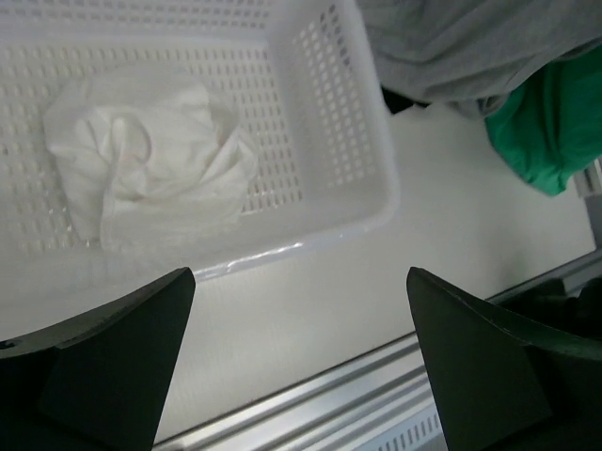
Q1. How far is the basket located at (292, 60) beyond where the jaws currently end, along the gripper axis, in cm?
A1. Approximately 30.6 cm.

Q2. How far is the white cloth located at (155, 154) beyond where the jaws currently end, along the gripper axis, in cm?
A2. Approximately 14.5 cm.

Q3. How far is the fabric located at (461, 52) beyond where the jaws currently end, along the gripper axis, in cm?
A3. Approximately 32.0 cm.

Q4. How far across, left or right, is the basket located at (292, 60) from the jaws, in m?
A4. 0.011 m left.

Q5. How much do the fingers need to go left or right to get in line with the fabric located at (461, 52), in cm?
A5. 17.2 cm right.

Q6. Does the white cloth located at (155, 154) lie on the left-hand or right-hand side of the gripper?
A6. Left.

